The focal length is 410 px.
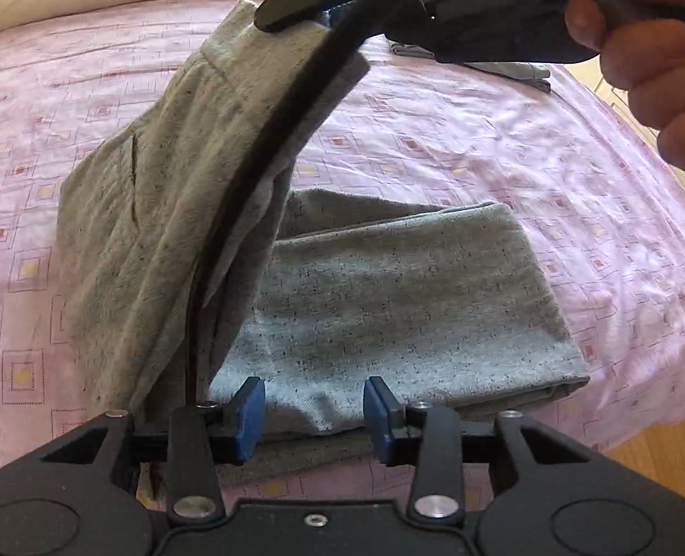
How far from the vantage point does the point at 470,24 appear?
0.136 meters

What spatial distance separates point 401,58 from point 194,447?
25.36 inches

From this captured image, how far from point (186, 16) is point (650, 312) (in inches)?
32.00

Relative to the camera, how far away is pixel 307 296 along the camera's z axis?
0.275 m

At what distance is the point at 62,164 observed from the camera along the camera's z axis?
0.317m

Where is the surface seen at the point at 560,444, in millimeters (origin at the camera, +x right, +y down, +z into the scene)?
(50, 37, 78)

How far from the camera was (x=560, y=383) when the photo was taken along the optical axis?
26.7 centimetres

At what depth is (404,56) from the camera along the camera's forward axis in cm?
58.6

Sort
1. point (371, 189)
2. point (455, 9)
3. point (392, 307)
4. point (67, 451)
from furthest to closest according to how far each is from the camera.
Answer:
point (371, 189) > point (392, 307) > point (455, 9) > point (67, 451)

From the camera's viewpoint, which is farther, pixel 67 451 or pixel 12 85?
pixel 12 85

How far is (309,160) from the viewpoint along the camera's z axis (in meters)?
0.379

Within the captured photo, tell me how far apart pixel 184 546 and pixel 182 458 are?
0.026 metres

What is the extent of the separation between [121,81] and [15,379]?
0.380 metres

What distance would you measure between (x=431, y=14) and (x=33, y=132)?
428 mm

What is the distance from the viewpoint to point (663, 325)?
36.2 cm

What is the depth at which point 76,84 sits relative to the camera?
40.1 cm

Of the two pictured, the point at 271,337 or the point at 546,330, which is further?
the point at 546,330

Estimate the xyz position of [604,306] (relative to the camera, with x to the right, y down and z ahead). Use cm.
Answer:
(26.5, 2.6, 35.1)

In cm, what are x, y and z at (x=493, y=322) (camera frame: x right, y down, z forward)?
(11.7, 3.3, 30.1)

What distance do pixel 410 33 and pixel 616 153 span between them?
2.129 feet

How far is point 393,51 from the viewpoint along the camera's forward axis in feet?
1.922

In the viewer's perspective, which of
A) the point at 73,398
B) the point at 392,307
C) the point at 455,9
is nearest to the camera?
the point at 455,9

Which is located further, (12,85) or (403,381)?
(12,85)
